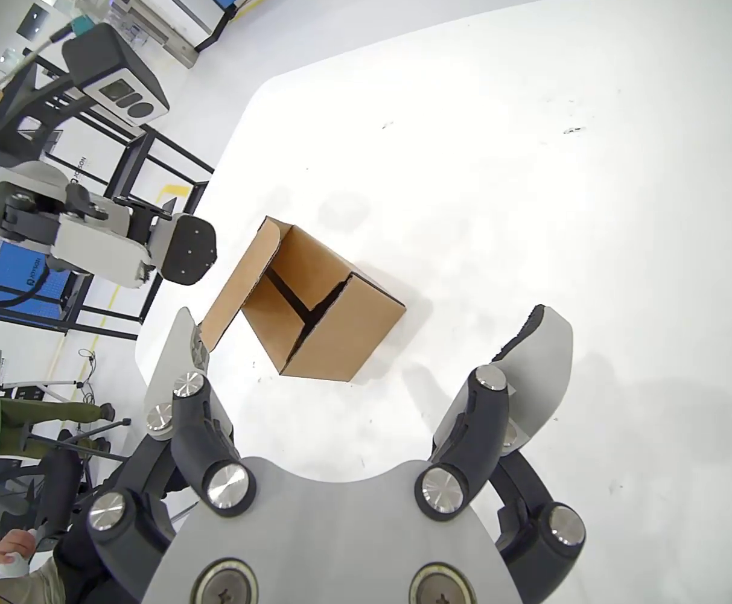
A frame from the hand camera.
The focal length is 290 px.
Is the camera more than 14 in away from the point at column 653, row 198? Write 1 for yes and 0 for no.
0
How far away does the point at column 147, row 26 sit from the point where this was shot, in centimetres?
274.5 cm.
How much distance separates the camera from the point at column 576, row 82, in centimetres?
21.1 cm.
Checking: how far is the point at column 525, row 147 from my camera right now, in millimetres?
222 mm.
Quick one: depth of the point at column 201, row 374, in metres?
0.089 m.
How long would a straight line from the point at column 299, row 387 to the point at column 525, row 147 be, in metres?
0.288 m.
